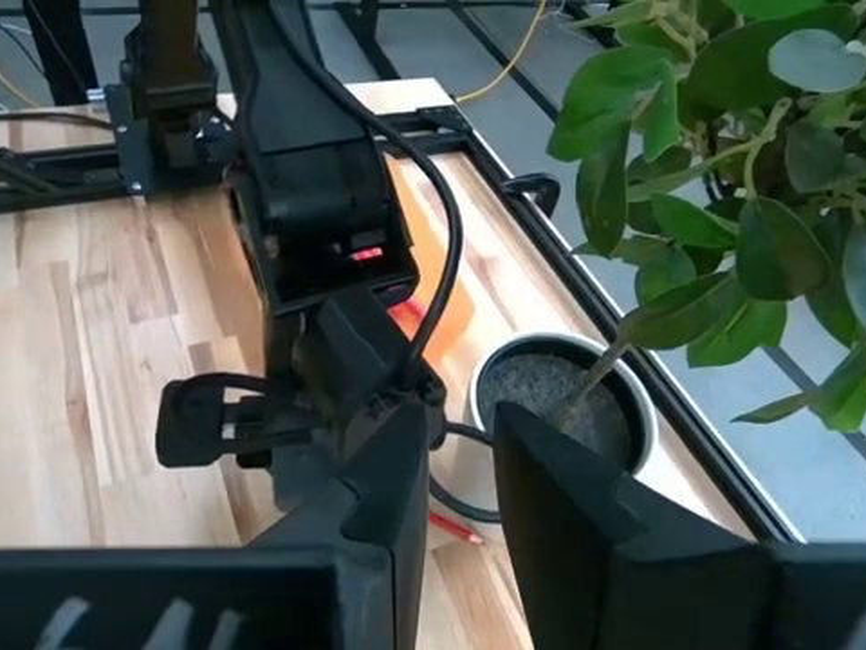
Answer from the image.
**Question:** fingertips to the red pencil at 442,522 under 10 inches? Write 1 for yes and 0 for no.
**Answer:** 0

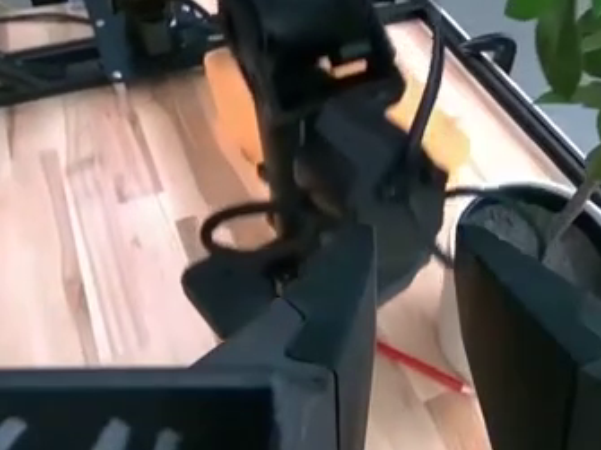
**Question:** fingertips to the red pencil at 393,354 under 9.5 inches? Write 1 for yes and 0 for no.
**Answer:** 0

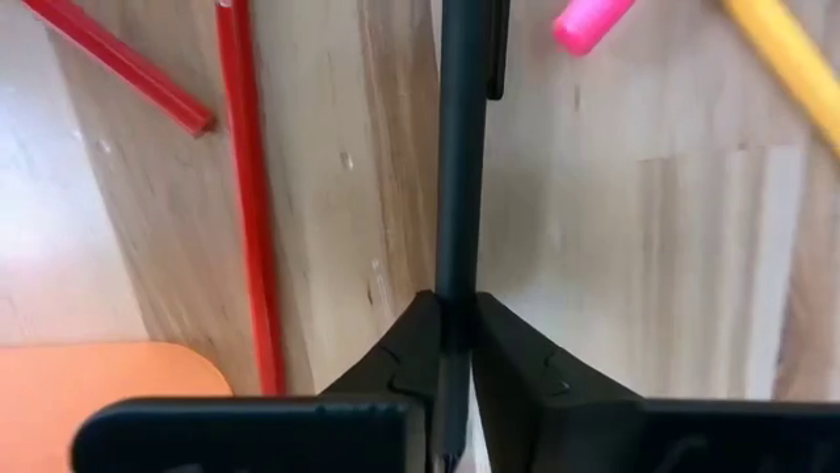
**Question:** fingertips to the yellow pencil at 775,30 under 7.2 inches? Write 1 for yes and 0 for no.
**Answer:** 1

